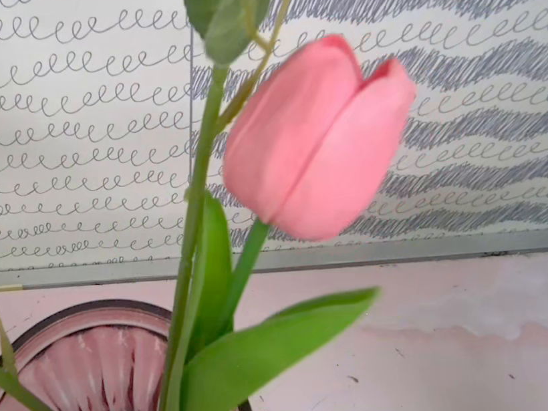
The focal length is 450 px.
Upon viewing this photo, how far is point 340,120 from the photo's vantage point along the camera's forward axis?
0.330ft

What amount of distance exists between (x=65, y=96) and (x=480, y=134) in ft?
1.180

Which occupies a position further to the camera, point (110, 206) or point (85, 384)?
point (110, 206)

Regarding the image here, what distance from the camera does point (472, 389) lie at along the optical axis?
16.68 inches

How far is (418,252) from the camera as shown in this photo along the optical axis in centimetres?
53.1

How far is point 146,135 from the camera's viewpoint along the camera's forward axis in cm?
36.9

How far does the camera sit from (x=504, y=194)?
530mm

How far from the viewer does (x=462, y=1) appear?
0.373 metres

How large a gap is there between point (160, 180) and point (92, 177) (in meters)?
0.062

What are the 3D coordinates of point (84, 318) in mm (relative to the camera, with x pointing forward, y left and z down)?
(165, 74, 42)

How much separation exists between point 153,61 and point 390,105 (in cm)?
26.5

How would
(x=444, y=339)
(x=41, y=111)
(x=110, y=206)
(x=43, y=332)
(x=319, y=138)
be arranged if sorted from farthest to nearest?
(x=444, y=339), (x=110, y=206), (x=41, y=111), (x=43, y=332), (x=319, y=138)

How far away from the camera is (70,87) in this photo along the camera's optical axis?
12.65 inches

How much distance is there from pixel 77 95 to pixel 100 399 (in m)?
0.233

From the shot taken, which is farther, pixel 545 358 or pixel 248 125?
pixel 545 358

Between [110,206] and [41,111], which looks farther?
[110,206]

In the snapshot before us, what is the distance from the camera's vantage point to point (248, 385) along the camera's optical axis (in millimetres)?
142

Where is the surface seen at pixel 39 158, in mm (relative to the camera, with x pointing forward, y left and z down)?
(353, 201, -38)

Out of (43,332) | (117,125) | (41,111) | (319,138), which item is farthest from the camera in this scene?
(117,125)

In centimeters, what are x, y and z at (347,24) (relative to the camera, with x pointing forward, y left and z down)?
(35.8, -4.8, -12.4)

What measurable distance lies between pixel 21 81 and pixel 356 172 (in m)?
0.300

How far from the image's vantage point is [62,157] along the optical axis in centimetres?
36.0

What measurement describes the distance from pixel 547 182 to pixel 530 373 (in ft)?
0.593
